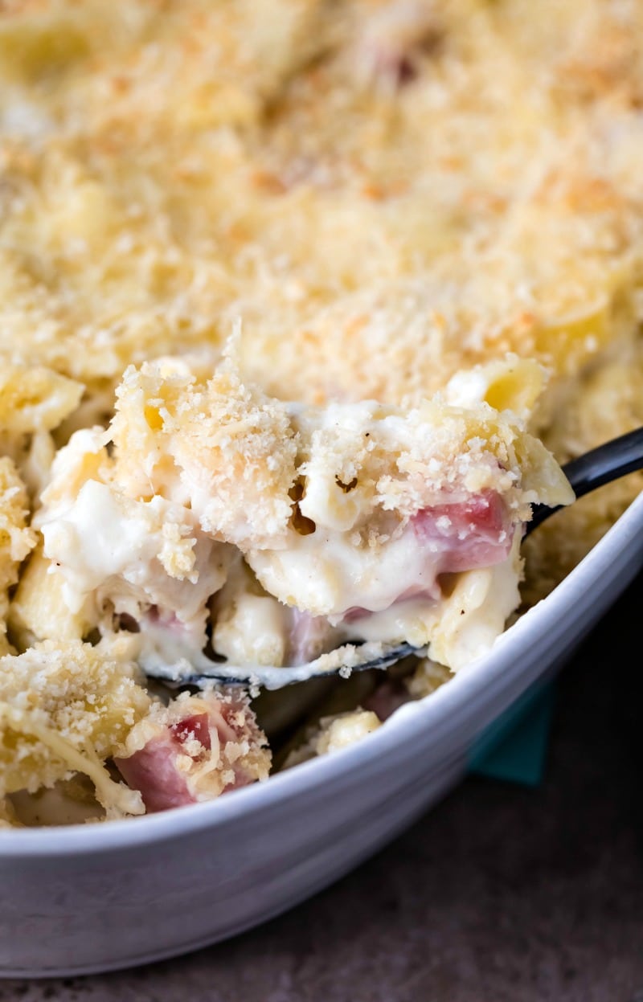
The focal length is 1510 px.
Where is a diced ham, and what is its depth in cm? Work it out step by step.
Position in the image: (196, 754)
Endpoints: (126, 782), (256, 727)
Apparent size = √((256 − 126)² + (782 − 727)²) = 141 px
Actual size ≈ 2.1 cm
Distance = focal length × actual size / apparent size = 1510 × 2.1 / 141 = 22.5 cm
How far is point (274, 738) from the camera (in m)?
0.25
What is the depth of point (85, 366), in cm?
26.7
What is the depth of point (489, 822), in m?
0.29
